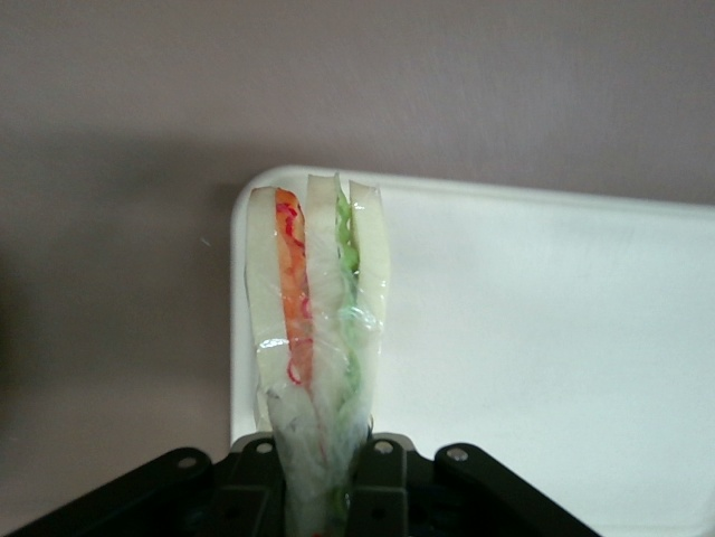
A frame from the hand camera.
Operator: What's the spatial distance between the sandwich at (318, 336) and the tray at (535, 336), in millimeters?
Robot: It's about 200 millimeters.
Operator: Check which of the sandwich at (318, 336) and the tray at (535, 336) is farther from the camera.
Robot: the tray
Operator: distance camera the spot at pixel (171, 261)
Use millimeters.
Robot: Looks like 251 millimeters.
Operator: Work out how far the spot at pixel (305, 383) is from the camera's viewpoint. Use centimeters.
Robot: The camera is 12.6 centimeters from the spot at pixel (305, 383).
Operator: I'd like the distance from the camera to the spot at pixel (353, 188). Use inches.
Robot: It's 7.1 inches away.
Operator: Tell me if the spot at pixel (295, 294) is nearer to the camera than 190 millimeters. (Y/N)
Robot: Y.
